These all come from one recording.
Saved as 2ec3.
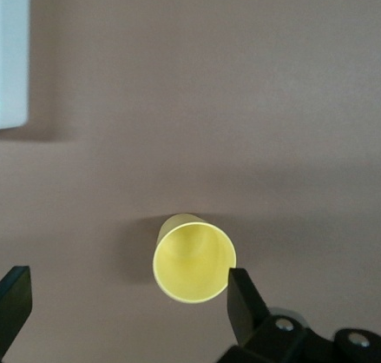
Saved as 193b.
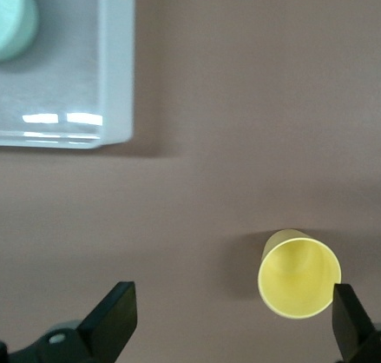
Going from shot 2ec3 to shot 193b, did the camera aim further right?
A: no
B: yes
A
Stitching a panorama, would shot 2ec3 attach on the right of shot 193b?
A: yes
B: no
A
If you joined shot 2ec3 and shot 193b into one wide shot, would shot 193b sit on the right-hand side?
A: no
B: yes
A
